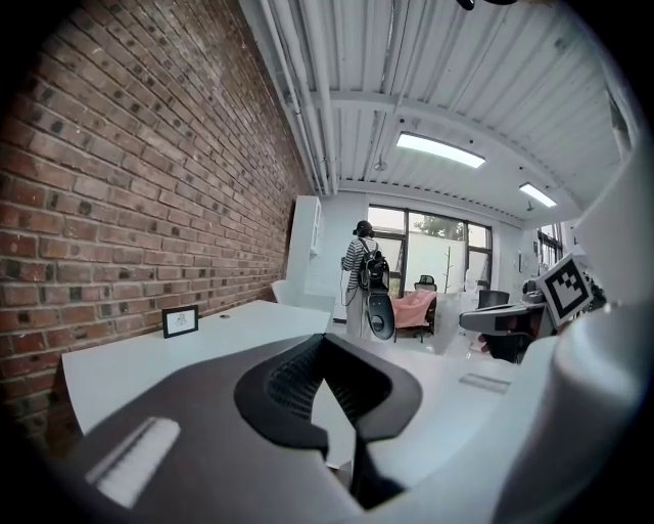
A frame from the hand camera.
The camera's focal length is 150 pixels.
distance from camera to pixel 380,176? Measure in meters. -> 2.749
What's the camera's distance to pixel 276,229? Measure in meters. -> 1.508
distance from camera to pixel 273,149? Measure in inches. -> 45.5
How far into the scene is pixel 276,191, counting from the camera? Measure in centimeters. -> 137.8
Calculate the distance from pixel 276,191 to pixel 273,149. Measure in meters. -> 0.385
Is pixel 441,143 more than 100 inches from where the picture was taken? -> No.
